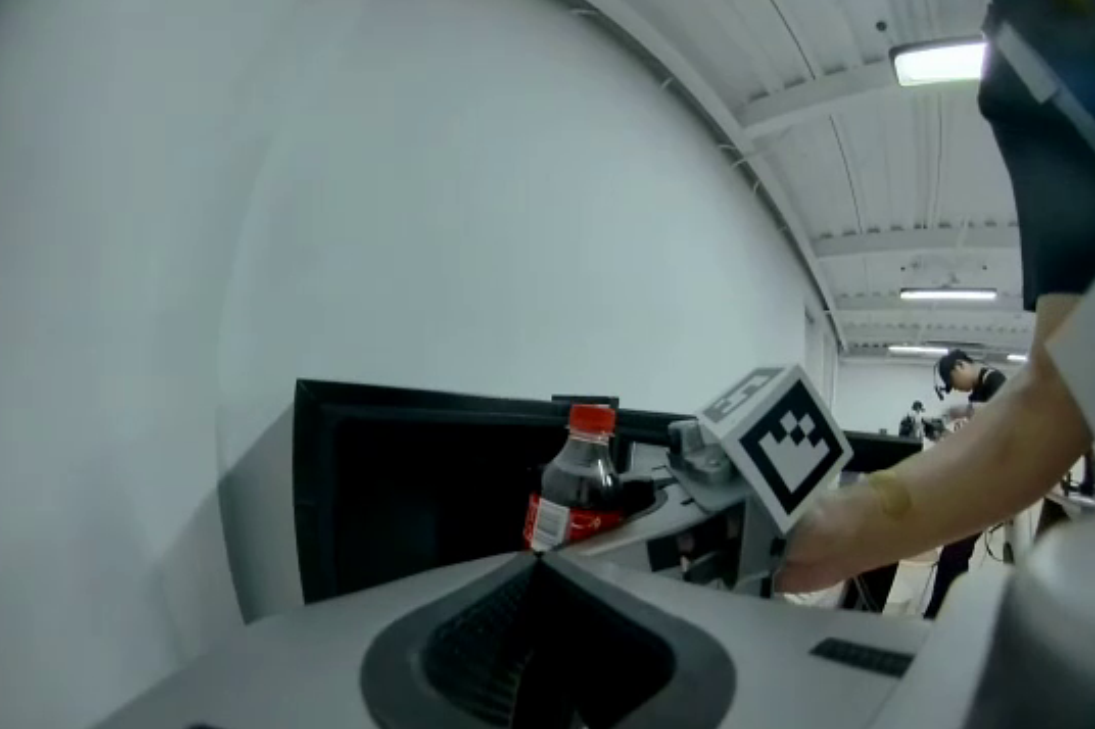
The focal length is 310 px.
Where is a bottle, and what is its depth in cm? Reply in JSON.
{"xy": [577, 501], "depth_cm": 17.5}
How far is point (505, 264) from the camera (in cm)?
75.1
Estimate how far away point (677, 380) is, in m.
1.213
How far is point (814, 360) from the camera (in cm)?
282.1
